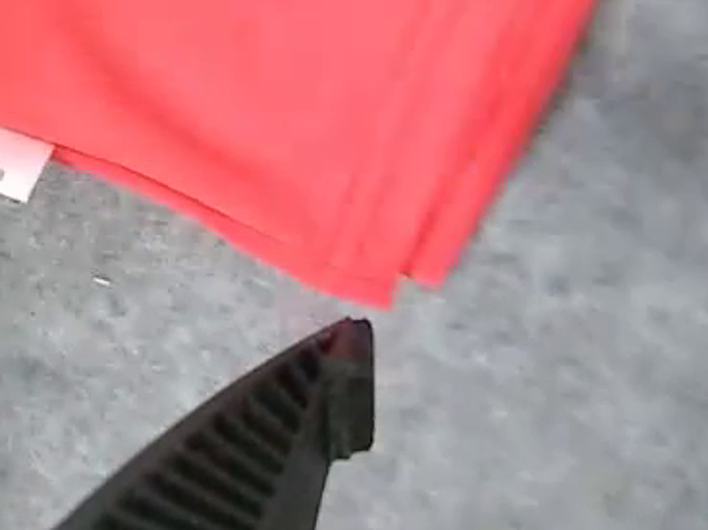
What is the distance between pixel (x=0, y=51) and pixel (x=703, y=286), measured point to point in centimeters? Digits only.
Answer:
17.1
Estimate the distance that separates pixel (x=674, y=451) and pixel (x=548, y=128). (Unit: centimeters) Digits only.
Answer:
8.6
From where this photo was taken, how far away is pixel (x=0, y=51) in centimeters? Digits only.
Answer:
20.3
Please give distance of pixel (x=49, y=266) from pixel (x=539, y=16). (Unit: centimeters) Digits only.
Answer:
12.8
